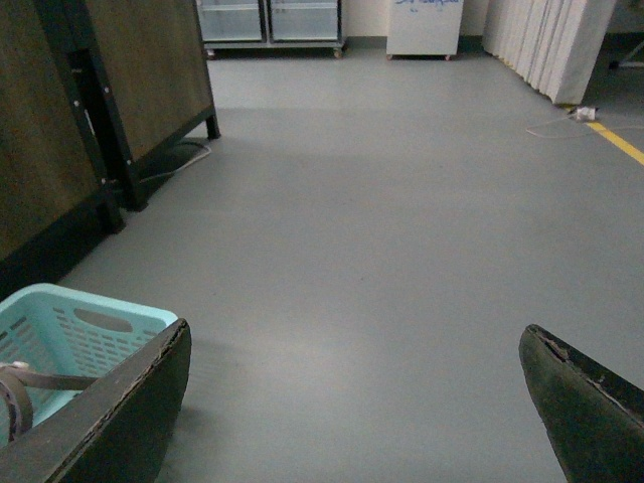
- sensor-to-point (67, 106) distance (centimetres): 93.8
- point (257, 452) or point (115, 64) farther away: point (115, 64)
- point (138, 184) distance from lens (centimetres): 120.9
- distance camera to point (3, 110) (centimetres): 78.7
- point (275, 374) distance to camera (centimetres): 73.0
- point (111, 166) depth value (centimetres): 113.2
